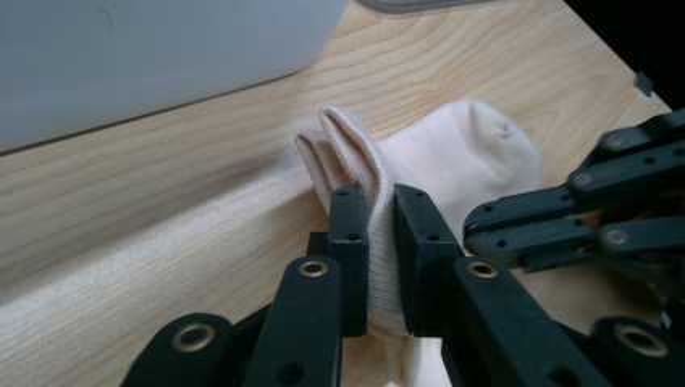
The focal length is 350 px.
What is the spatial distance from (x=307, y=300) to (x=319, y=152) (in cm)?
7.5

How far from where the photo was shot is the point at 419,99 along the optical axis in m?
0.21

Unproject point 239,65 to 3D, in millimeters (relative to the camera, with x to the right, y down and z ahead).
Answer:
(-41, -52, 140)

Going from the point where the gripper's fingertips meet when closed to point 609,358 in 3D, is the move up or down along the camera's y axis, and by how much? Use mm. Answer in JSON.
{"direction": "down", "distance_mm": 18}

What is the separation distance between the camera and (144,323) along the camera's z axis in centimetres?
10.5

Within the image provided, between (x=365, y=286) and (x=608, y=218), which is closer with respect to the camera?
(x=365, y=286)

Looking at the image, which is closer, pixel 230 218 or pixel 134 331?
pixel 134 331

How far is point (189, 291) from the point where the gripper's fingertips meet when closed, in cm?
6.4

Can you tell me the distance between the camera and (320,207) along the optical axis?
0.15 m

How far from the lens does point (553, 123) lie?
0.896 feet

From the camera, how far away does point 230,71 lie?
14.0cm

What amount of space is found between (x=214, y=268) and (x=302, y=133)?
59mm

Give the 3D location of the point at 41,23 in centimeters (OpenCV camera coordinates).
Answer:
(-6.8, -3.9, 7.8)

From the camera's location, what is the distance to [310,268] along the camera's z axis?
2.86 inches

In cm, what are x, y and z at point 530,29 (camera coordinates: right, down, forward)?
(18.5, -16.2, 34.3)

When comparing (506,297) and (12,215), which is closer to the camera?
(506,297)

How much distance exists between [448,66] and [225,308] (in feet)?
0.70

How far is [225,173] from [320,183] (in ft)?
0.13

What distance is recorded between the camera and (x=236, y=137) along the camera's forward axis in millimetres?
148

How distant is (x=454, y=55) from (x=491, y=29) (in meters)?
0.08

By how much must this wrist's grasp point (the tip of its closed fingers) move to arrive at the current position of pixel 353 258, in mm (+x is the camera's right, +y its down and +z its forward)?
(-7, 7, -36)

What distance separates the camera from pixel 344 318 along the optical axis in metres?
0.08

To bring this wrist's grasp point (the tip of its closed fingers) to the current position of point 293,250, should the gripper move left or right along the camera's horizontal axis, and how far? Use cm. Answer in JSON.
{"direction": "left", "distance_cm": 2.9}

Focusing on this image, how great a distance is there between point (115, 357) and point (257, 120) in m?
0.10

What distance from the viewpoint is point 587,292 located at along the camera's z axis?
19.7cm

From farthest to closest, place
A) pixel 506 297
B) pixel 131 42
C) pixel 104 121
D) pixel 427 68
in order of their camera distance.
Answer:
pixel 427 68, pixel 104 121, pixel 131 42, pixel 506 297

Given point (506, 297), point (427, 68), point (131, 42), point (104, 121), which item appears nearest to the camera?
point (506, 297)
